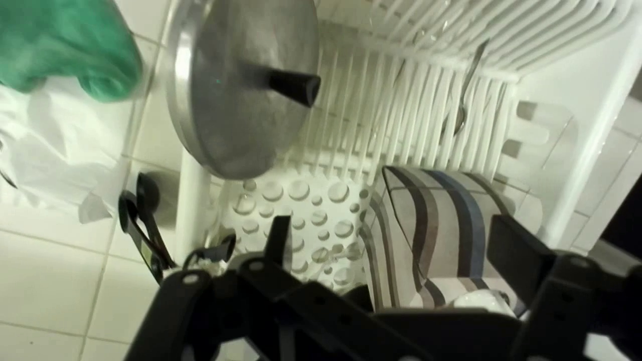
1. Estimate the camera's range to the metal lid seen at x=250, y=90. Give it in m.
0.236 m
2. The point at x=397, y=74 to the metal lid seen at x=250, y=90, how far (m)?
0.205 m
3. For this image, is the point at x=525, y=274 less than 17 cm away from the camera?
yes
